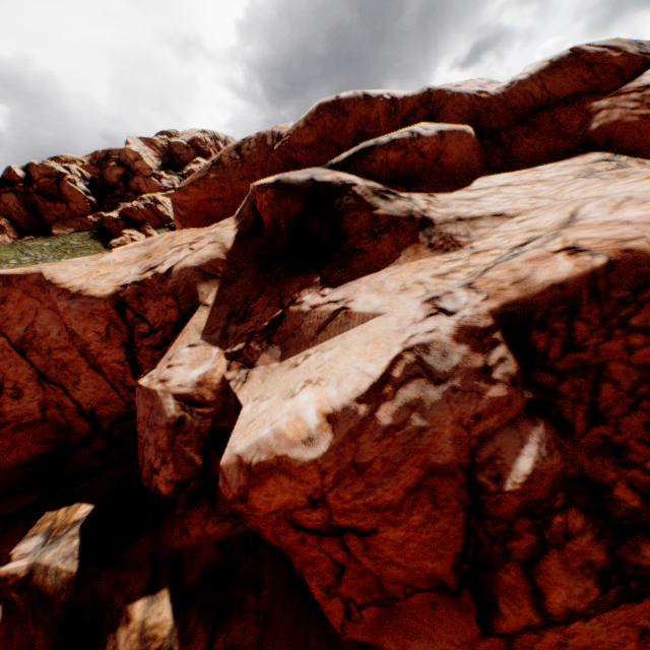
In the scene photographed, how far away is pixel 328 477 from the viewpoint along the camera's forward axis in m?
6.11

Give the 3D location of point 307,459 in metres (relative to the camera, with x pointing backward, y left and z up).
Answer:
(-6.00, 0.33, -2.48)

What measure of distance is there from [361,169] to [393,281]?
24.4 ft

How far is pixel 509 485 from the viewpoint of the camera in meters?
5.55

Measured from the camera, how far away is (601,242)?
22.2 feet

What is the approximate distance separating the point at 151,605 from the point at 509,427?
9806mm

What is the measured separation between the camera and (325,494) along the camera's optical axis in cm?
626

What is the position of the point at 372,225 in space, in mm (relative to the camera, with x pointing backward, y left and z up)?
(-12430, -1806, 3787)

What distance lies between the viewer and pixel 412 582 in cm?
680

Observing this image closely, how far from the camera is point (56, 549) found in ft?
31.1

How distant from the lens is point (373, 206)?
500 inches

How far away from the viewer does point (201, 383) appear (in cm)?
1065

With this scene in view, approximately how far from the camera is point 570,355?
6145 millimetres

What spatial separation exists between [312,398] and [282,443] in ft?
3.69

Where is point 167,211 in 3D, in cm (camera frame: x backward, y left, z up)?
(-6131, 2979, 2136)

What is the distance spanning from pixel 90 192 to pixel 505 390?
79499 mm

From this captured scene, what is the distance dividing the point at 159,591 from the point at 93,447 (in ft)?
38.9

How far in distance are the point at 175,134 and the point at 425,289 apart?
93.1 m

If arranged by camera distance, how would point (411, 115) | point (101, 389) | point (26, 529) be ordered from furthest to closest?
1. point (411, 115)
2. point (101, 389)
3. point (26, 529)

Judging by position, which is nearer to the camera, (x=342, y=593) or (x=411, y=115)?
(x=342, y=593)

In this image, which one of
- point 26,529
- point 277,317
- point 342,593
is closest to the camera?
point 342,593

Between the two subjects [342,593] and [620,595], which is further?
[342,593]

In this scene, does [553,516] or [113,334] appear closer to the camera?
[553,516]
